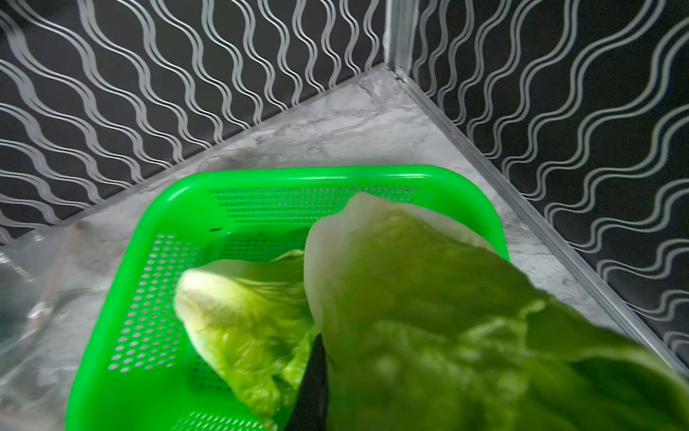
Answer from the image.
The camera sees point 410,172 at a depth of 27.2cm.
The picture puts point 50,266 at a depth of 38.6cm.
Point 410,172 and point 156,395 are 34.9cm apart.
